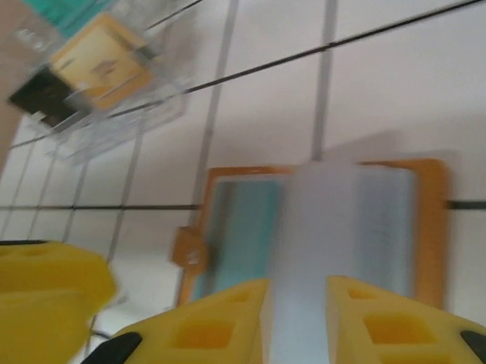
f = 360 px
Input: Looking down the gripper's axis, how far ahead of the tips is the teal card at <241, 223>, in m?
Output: The teal card at <241, 223> is 0.103 meters ahead.
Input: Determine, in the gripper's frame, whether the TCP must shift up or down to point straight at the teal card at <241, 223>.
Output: Move down.
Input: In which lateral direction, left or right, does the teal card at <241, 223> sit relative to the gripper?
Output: For the teal card at <241, 223>, it's left.
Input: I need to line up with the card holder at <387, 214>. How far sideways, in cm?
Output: From here, 4.0 centimeters right.
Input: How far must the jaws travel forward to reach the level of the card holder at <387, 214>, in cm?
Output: The card holder at <387, 214> is 6.2 centimeters ahead.
